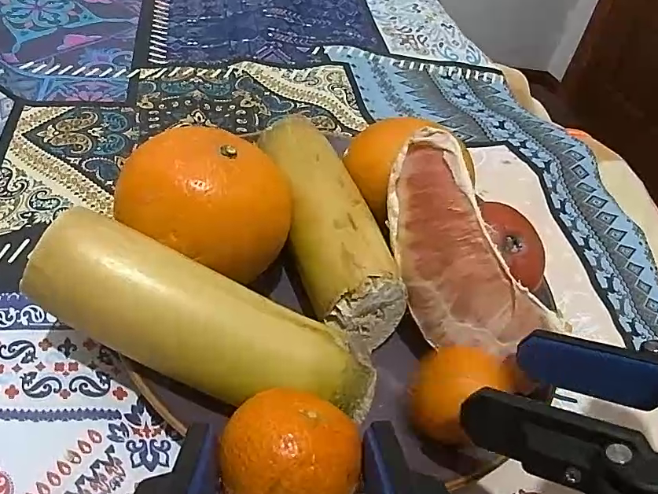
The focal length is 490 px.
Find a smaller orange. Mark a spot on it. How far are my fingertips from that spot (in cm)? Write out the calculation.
Where the fingertips would meet: at (294, 439), depth: about 13.1 cm
Smaller orange: at (453, 371), depth: about 15.1 cm
Forward = object depth - fingertip depth = 15.1 - 13.1 = 2.0 cm
Right of the fingertips: about 5.1 cm
Down from the fingertips: about -1.6 cm
Distance = sqrt(forward^2 + right^2 + down^2) = sqrt(2.0^2 + 5.1^2 + (-1.6)^2) = 5.7 cm
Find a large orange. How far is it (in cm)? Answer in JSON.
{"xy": [200, 190], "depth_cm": 15.5}
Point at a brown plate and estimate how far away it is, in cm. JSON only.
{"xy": [178, 403], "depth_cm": 14.5}
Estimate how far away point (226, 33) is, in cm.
34.6
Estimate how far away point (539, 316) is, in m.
0.161
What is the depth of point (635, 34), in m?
1.334
